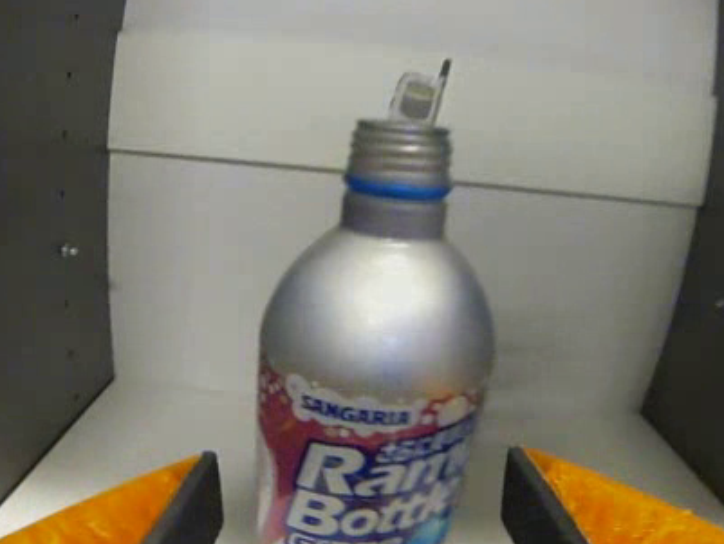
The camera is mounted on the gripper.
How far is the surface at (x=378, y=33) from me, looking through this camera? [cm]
26.2 cm.

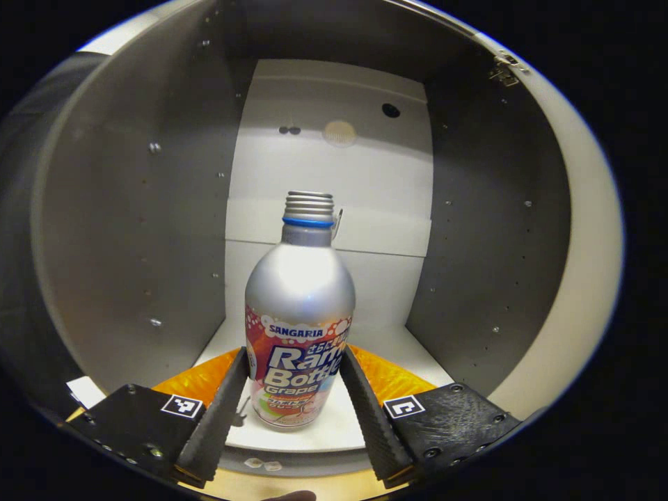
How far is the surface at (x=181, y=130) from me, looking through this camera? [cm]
13.4 cm.

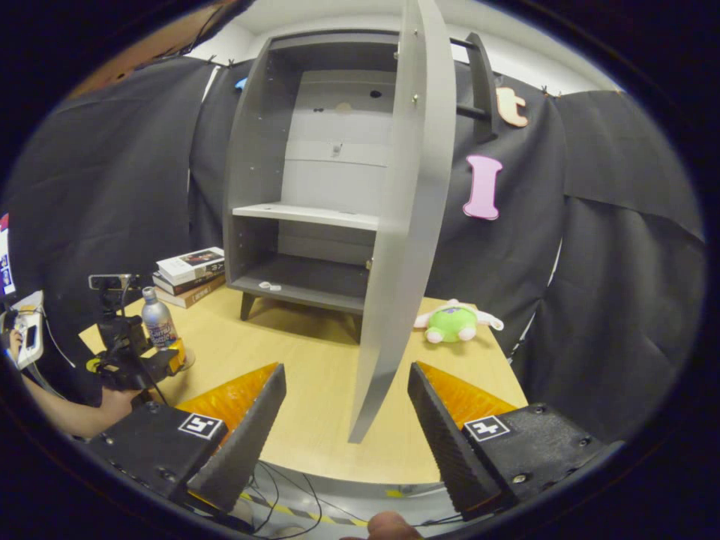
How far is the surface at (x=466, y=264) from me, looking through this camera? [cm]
85.4 cm.

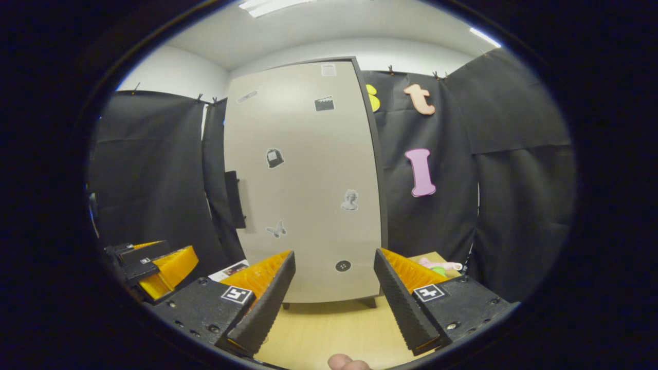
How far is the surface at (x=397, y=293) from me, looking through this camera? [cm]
7.9 cm.

